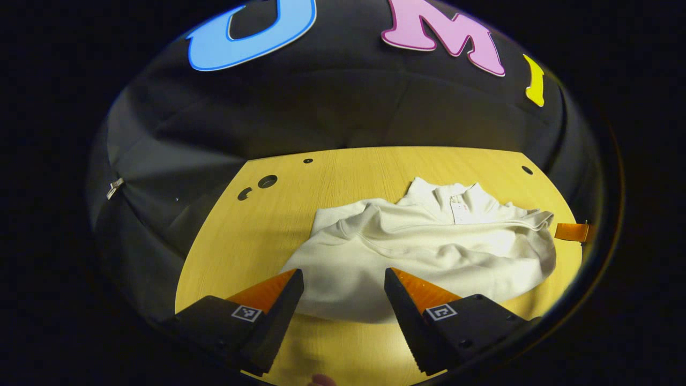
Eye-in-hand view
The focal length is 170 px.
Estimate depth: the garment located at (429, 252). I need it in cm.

~20.5 cm.

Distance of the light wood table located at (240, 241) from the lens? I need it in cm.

~26.4 cm.

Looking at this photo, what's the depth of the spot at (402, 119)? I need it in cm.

~35.4 cm.

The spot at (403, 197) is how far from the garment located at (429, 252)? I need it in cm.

~12.7 cm.

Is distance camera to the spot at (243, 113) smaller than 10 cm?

Nope.

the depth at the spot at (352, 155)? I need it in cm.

~44.1 cm.

